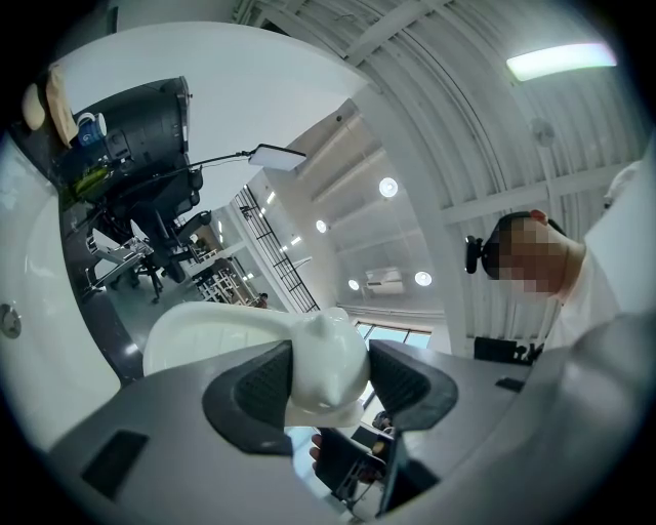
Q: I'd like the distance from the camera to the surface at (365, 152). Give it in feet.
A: Roughly 17.1ft from the viewpoint.
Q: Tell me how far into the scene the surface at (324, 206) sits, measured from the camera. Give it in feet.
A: Roughly 25.5ft from the viewpoint.
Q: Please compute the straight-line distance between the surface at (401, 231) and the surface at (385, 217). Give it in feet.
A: About 2.6ft apart.
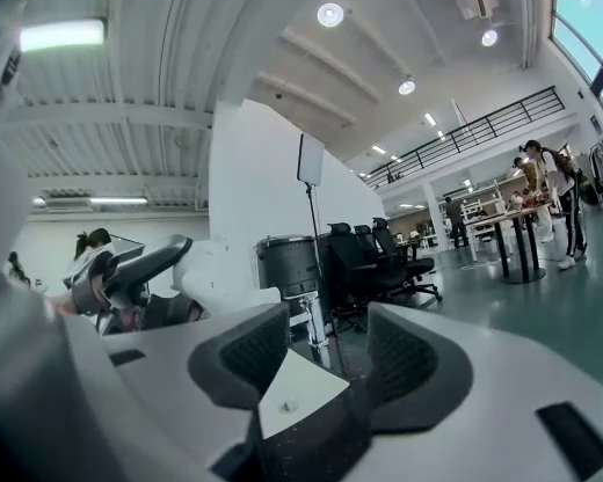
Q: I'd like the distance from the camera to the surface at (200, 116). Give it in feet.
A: Roughly 5.8ft from the viewpoint.
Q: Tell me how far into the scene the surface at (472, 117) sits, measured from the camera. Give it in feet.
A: Roughly 11.0ft from the viewpoint.
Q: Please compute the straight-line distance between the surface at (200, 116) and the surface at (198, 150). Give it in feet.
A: About 3.1ft apart.
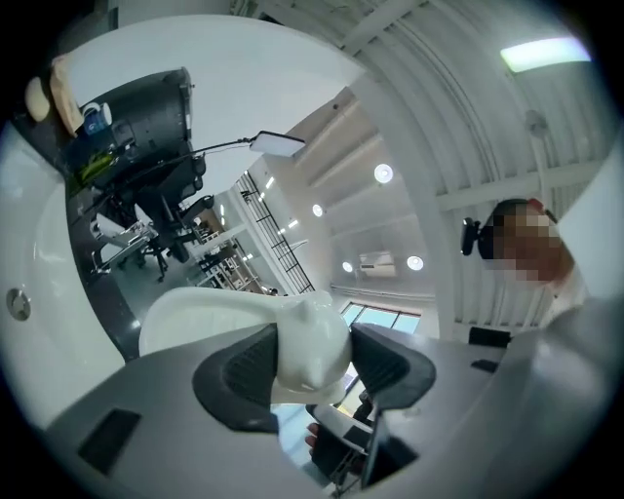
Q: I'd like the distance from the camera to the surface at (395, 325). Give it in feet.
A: Roughly 15.9ft from the viewpoint.
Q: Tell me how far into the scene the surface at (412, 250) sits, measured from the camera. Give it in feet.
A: Roughly 17.3ft from the viewpoint.
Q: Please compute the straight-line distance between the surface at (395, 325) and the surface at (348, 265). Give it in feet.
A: About 10.9ft apart.
